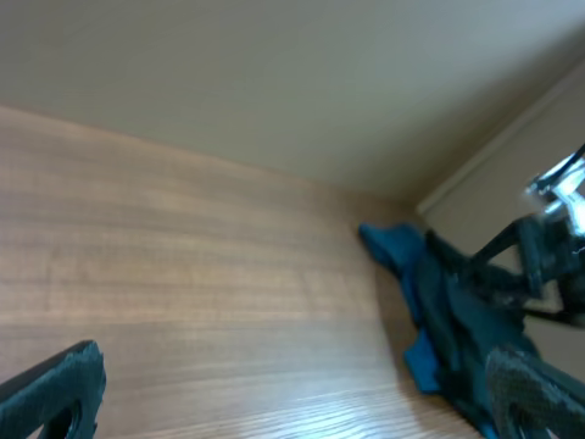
depth to pixel x=29, y=279 (m) = 0.439
pixel x=124, y=161 z distance from camera (m) = 0.658
pixel x=24, y=62–pixel x=467, y=65 distance (m) = 0.796
pixel x=24, y=62 depth (from camera) (m) = 0.566
range to pixel x=319, y=256 (m) = 0.755
sensor-to-pixel x=129, y=44 distance (m) = 0.590
